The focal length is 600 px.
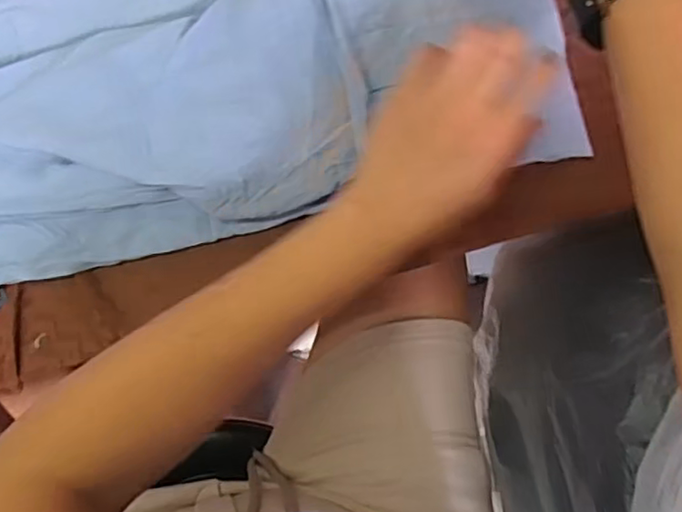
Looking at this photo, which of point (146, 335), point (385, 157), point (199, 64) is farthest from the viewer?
point (199, 64)

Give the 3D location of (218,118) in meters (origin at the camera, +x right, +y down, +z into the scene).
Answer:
(-0.084, -0.093, 0.397)

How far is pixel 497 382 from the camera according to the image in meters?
0.54

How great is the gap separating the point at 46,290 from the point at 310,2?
0.28 metres

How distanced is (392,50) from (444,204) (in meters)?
0.13

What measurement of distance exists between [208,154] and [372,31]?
0.14 metres

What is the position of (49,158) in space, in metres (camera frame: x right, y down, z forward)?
(-0.208, -0.069, 0.406)

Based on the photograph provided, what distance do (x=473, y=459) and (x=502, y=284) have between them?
0.520 feet

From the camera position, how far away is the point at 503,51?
0.34 metres

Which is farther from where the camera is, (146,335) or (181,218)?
(181,218)

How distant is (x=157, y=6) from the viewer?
419 millimetres

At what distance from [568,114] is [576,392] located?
196mm

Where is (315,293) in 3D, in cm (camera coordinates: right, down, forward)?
(-1.5, 2.0, 32.3)

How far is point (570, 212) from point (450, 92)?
0.544 feet

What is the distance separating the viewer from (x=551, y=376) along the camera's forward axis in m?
0.47

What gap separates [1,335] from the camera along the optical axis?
0.41 m

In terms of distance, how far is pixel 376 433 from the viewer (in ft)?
1.64

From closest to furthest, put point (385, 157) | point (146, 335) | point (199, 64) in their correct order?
point (146, 335), point (385, 157), point (199, 64)

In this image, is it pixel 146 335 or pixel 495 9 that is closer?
pixel 146 335

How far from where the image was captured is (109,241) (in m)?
0.41

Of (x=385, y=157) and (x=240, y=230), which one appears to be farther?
(x=240, y=230)

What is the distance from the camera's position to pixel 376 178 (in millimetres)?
344

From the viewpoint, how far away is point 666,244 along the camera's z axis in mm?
315
